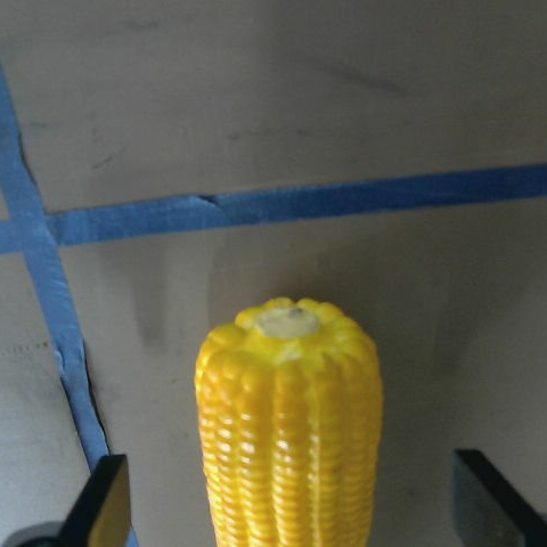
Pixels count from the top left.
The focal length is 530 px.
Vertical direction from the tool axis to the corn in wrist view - up
